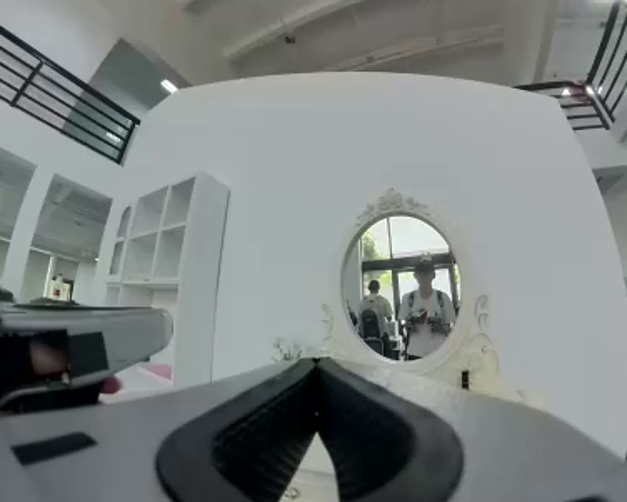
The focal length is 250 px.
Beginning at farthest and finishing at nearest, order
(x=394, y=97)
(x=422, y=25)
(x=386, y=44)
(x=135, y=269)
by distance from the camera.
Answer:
1. (x=386, y=44)
2. (x=422, y=25)
3. (x=135, y=269)
4. (x=394, y=97)

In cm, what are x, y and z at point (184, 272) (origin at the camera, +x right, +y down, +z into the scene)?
(-65.8, 11.5, 120.3)

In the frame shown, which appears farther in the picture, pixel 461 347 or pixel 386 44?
pixel 386 44

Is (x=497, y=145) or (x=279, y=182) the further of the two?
(x=279, y=182)

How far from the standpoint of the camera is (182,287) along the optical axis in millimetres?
1179

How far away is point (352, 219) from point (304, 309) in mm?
447

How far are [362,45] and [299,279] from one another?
5.12 metres

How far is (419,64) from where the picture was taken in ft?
13.25

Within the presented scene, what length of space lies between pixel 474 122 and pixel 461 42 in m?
4.68

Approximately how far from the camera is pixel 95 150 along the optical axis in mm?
2771

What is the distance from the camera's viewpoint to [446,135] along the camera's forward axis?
0.99m

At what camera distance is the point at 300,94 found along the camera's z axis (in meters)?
1.52

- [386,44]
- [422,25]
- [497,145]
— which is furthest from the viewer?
[386,44]

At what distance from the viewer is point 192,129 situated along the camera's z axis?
2104 mm

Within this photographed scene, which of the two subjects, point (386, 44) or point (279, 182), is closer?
point (279, 182)

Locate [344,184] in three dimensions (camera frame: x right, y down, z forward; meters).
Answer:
(0.147, -0.317, 1.160)

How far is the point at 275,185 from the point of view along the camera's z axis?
136.9cm

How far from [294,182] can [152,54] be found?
16.021 ft

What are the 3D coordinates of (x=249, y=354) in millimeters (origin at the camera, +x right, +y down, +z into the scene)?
(-311, 505, 1165)

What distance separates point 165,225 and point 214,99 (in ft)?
4.93

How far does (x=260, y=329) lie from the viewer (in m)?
1.17

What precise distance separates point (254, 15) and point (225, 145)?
14.037ft

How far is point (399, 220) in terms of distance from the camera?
101.1 centimetres
